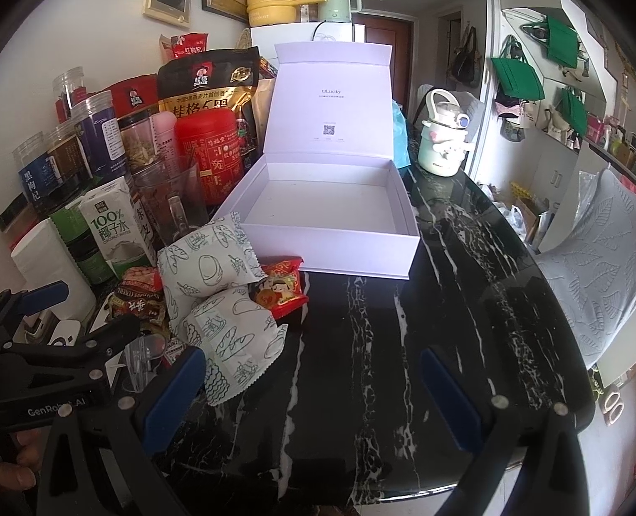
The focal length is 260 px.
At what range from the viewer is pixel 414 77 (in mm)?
2920

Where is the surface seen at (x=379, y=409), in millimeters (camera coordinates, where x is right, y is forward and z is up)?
(50, 172, -119)

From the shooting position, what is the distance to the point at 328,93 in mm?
406

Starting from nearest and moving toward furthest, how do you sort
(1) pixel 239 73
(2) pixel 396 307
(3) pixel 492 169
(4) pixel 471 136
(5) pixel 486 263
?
(2) pixel 396 307 < (5) pixel 486 263 < (1) pixel 239 73 < (4) pixel 471 136 < (3) pixel 492 169

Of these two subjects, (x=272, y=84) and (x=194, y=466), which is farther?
(x=272, y=84)

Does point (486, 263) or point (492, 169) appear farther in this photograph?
point (492, 169)

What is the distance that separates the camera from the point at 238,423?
16.1 centimetres

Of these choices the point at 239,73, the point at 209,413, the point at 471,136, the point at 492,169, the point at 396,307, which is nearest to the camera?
the point at 209,413

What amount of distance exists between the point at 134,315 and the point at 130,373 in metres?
0.092

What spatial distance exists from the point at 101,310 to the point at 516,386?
46.6 centimetres

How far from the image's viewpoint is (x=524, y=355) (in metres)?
0.193

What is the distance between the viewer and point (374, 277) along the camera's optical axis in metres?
0.278

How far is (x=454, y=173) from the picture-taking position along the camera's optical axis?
49.4 cm

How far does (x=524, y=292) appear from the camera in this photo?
0.843 ft

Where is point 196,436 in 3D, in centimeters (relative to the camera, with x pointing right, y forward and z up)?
(-9.6, 14.8, -14.0)

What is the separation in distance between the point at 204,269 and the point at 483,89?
2.230 meters

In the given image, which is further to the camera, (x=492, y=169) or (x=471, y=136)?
(x=492, y=169)

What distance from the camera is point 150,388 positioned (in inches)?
2.59

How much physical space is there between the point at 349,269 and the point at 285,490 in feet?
0.726

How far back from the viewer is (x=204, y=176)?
0.353 meters

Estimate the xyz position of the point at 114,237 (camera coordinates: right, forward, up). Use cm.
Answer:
(-23.5, 22.6, 2.8)

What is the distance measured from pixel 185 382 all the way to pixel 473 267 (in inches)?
13.17

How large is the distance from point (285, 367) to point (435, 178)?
1.608ft
